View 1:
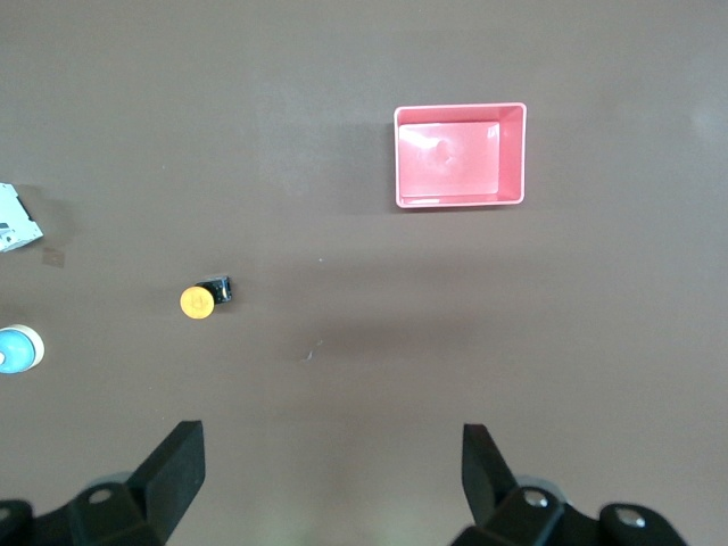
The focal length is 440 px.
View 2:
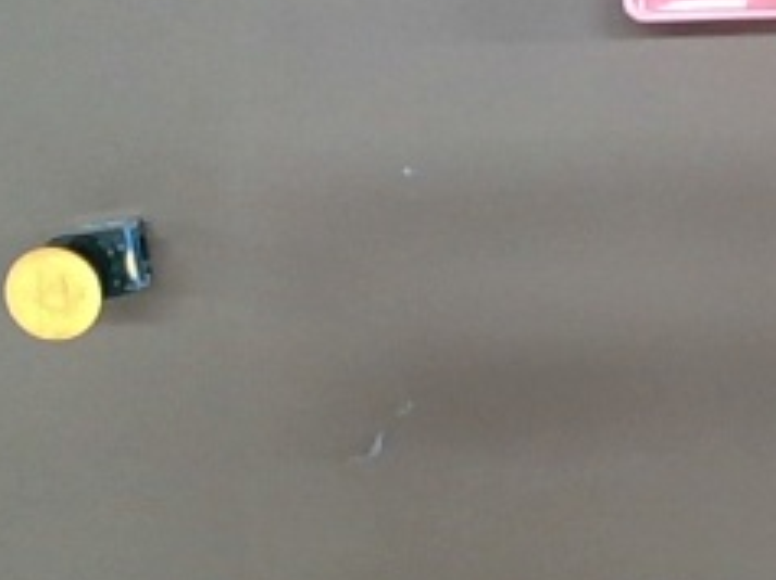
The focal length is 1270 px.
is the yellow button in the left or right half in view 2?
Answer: Left
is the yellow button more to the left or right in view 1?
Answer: Left
